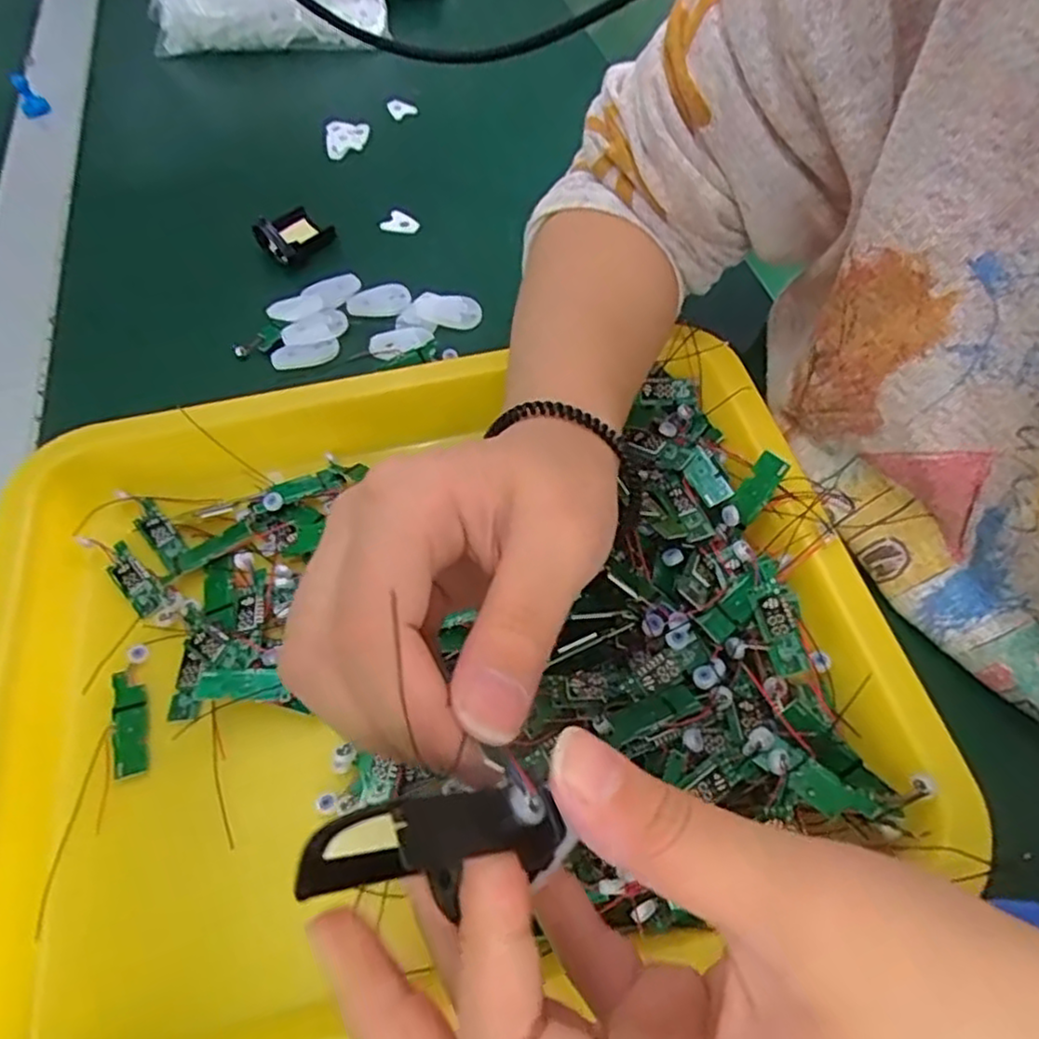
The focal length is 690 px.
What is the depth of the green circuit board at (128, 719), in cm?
26.7
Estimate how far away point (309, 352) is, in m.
0.375
